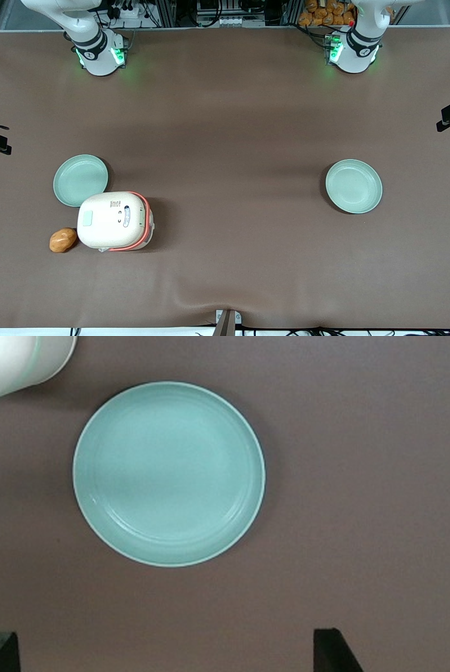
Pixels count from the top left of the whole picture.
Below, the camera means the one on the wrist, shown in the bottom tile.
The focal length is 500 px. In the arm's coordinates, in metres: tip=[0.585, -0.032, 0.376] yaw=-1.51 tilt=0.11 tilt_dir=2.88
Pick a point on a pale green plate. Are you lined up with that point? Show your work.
Pale green plate: pixel (169, 474)
Where the gripper would land: (206, 426)
Gap right in the image ~ -0.040 m
Gap up in the image ~ -0.051 m
Image right, in the arm's axes = (cos(yaw), sin(yaw)) = (cos(-1.51), sin(-1.51)) = (0.061, -0.998)
Image up, in the arm's axes = (-sin(yaw), cos(yaw)) = (0.998, 0.061)
Move = gap right * image right + gap up * image up = -0.040 * (0.061, -0.998) + (-0.051) * (0.998, 0.061) = (-0.053, 0.037) m
Target = tip + move = (0.585, -0.032) + (-0.053, 0.037) = (0.532, 0.005) m
Length of the move = sqrt((-0.053)**2 + 0.037**2) = 0.065 m
Lined up (within 0.02 m)? 0.065 >= 0.02, so no
